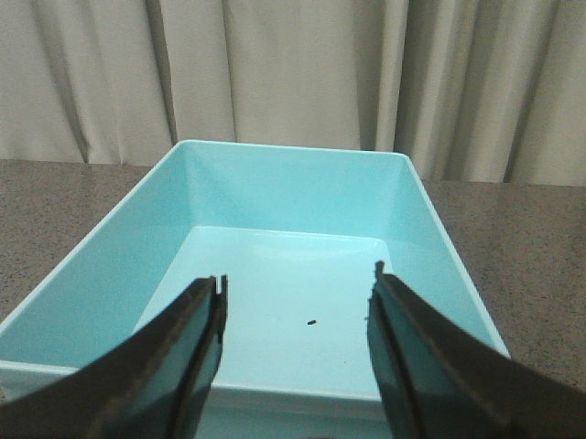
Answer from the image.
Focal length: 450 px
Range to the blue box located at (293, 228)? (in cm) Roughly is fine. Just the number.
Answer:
50
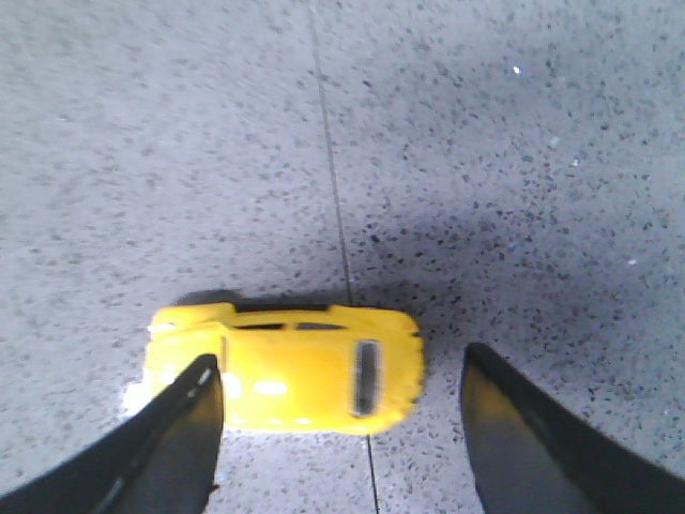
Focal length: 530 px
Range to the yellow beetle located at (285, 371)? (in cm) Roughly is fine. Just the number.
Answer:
17
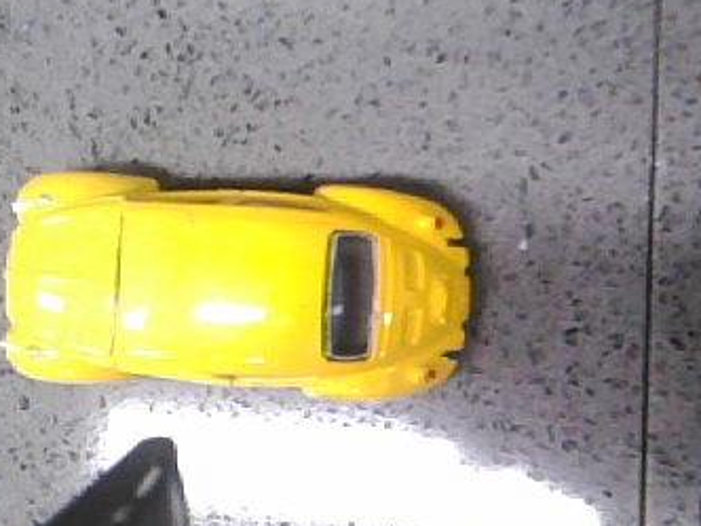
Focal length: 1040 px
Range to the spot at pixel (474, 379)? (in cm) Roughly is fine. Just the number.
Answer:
24
